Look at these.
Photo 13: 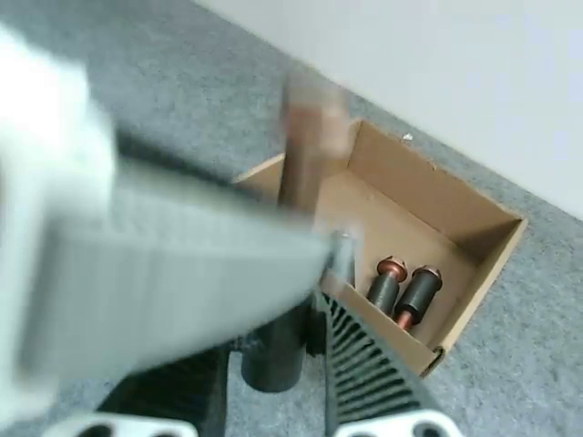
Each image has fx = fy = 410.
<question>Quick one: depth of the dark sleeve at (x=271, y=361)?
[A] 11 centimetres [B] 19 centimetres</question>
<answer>[A] 11 centimetres</answer>
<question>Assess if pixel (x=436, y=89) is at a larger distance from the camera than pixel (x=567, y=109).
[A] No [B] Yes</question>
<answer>[B] Yes</answer>
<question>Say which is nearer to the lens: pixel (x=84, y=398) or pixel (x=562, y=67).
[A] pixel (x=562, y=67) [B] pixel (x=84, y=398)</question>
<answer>[B] pixel (x=84, y=398)</answer>
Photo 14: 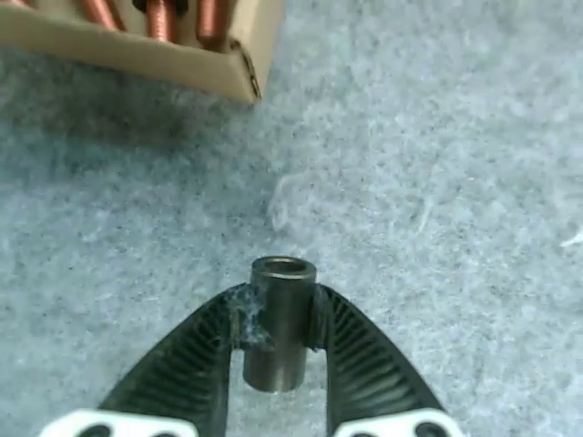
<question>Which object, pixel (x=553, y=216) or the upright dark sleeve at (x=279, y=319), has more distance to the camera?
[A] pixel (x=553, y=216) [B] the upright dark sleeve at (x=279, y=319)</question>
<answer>[A] pixel (x=553, y=216)</answer>
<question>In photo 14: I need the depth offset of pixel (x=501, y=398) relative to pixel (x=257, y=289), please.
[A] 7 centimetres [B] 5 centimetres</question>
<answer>[B] 5 centimetres</answer>
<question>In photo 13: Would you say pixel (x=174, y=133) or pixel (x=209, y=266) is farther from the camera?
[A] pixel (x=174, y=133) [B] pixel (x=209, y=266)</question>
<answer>[A] pixel (x=174, y=133)</answer>
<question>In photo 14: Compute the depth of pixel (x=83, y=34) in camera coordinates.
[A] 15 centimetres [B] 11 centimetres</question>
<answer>[B] 11 centimetres</answer>
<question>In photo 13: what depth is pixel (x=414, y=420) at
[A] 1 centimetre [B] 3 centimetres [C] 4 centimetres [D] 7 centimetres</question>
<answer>[D] 7 centimetres</answer>
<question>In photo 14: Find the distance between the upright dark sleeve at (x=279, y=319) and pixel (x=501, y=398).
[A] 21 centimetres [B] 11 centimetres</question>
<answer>[B] 11 centimetres</answer>
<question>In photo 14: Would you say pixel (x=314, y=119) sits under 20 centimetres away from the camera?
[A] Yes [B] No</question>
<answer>[A] Yes</answer>
